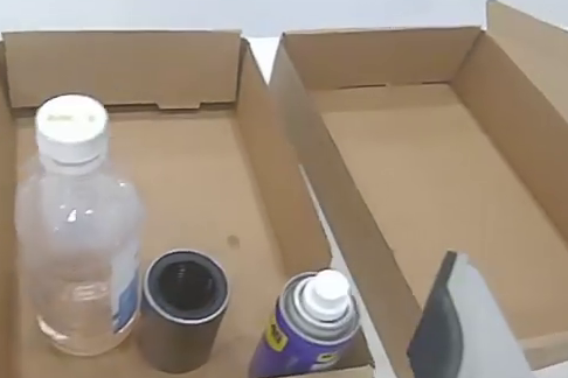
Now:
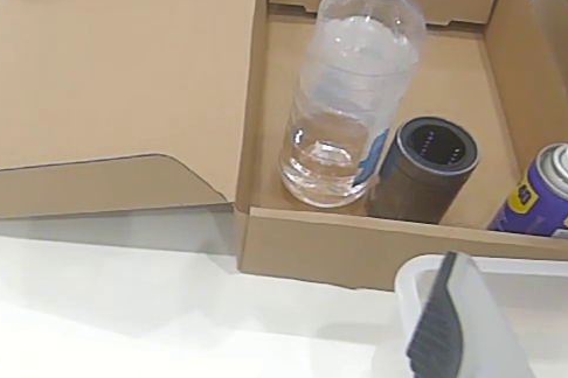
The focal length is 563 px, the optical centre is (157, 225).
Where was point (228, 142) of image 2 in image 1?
out of view
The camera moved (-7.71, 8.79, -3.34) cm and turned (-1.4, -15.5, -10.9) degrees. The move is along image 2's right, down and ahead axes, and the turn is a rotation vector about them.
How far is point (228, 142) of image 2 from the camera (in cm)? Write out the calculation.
Same point in image 1: out of view, so can't triangulate
Depth ≈ 35.4 cm
